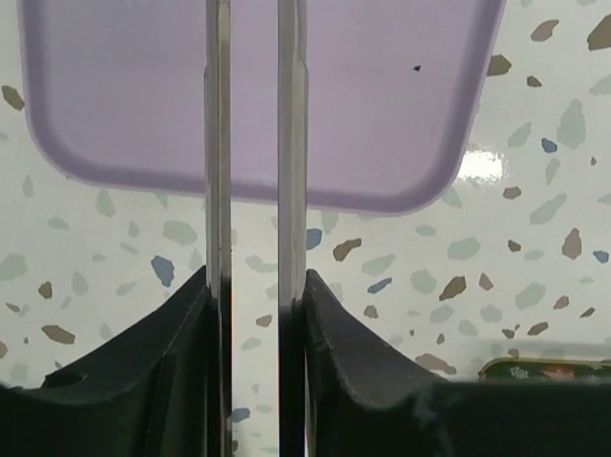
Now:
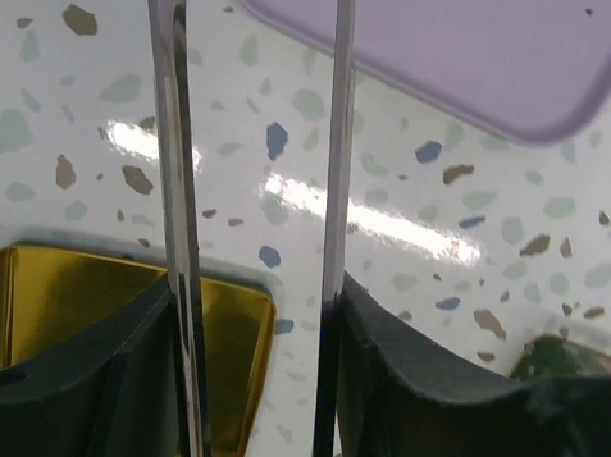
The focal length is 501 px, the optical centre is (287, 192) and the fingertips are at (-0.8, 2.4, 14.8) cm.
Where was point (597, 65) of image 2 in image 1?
[446, 115]
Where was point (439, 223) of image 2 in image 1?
[349, 295]
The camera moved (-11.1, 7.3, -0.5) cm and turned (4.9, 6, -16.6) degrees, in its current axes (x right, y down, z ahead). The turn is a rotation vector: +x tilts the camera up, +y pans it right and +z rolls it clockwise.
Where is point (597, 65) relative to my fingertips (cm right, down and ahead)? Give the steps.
Match in image 1: (446, 115)
Lens distortion: small
With the camera's turn undone = (446, 115) rotated by (-4.9, -6, 16.6) degrees = (398, 199)
Shift in x = 398 - 597 = -199 px
Pixels from centre = 398 - 287 = 111 px
Depth = (focal length * move right - pixels from centre * move ahead) / shift = (501 * (-11.1) - 111 * (-0.5)) / (-199) = (-5561.1 - (-55.5)) / (-199) = -5505.6 / (-199) = 27.7 cm
Right of the camera ~ 17.4 cm
Down from the camera ~ -7.1 cm
Offset = (right, down, depth) - fingertips = (17.4, -7.1, 27.7) - (-0.8, 2.4, 14.8) = (18.2, -9.5, 12.9) cm
Between the fingers? no
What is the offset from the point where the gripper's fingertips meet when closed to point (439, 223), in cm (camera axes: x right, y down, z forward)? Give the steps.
Match in image 1: (349, 295)
Lens distortion: small
With the camera's turn undone = (349, 295) rotated by (-4.9, -6, 16.6) degrees = (259, 346)
Shift in x = 259 - 439 = -180 px
Pixels from centre = 259 - 287 = -28 px
Depth = (focal length * move right - pixels from centre * move ahead) / shift = (501 * (-11.1) - (-28) * (-0.5)) / (-180) = (-5561.1 - 14) / (-180) = -5575.1 / (-180) = 31.0 cm
Right of the camera = (x - centre x) * depth / focal length = (439 - 287) * 31.0 / 501 = 9.4 cm
Down from the camera = (y - centre y) * depth / focal length = (223 - 192) * 31.0 / 501 = 1.9 cm
Offset = (right, down, depth) - fingertips = (9.4, 1.9, 31.0) - (-0.8, 2.4, 14.8) = (10.2, -0.5, 16.2) cm
Between the fingers? no
